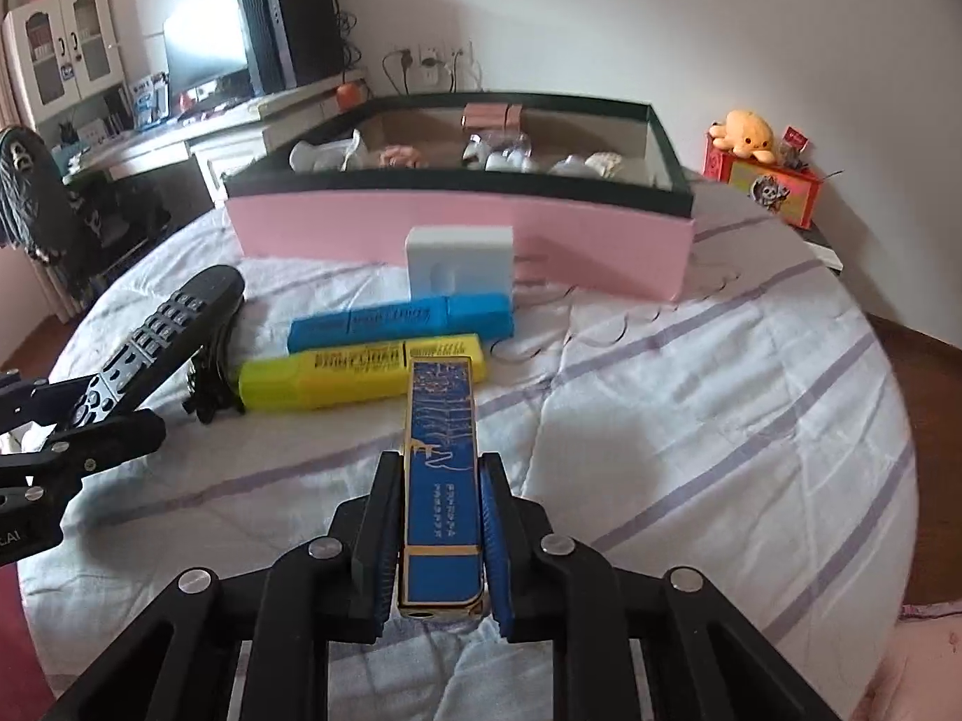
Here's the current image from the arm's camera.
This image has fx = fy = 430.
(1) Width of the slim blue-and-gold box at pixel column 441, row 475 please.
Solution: 17 millimetres
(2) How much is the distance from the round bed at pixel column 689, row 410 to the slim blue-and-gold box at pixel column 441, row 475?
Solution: 102 millimetres
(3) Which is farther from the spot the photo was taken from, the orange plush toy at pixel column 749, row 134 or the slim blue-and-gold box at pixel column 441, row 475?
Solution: The orange plush toy
